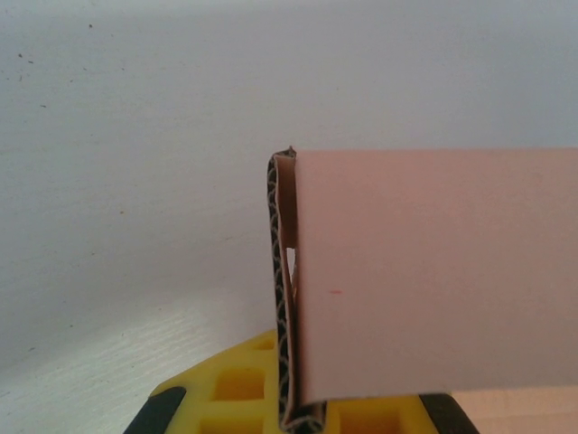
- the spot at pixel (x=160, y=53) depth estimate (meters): 0.13
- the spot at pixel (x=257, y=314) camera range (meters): 0.14
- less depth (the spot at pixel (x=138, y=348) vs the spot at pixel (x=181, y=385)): spot at pixel (x=181, y=385)
